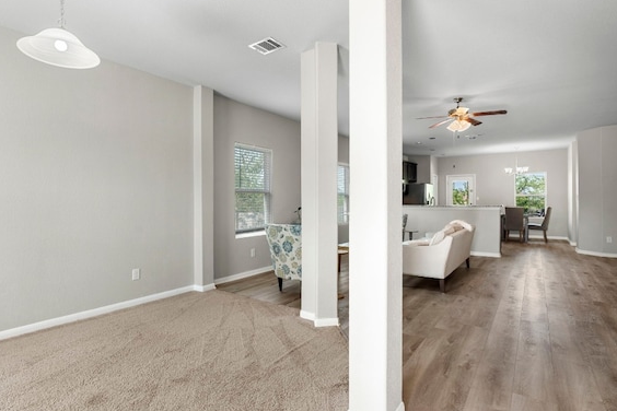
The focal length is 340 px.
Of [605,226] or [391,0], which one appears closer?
[391,0]

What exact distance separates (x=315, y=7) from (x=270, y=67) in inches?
50.7

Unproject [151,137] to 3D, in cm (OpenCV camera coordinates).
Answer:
(-185, -80, 399)

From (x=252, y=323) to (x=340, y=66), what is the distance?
9.12 feet

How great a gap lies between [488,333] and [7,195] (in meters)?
4.30

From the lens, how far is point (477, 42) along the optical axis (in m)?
3.17

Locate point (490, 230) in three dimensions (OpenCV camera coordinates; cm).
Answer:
(370, 50, 702)

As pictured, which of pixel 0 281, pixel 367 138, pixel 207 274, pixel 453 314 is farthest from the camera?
pixel 207 274

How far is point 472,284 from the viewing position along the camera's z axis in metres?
4.75

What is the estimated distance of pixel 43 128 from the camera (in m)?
3.09

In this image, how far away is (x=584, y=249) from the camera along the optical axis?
7.26 m

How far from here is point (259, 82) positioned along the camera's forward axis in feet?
13.9

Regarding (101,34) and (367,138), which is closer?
(367,138)

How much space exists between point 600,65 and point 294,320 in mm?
4203

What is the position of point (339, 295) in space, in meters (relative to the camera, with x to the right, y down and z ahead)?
(0.36, 1.06, 4.03)

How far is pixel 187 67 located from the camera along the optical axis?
3743 millimetres

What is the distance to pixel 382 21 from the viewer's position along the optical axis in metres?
1.61

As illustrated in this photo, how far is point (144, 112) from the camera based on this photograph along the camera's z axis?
154 inches

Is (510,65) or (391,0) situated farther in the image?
(510,65)

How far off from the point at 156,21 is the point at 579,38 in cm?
370

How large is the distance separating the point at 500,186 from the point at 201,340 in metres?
10.3

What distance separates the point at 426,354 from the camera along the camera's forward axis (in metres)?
2.59

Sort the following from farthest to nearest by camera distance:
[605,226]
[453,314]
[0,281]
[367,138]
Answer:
[605,226] > [453,314] > [0,281] > [367,138]
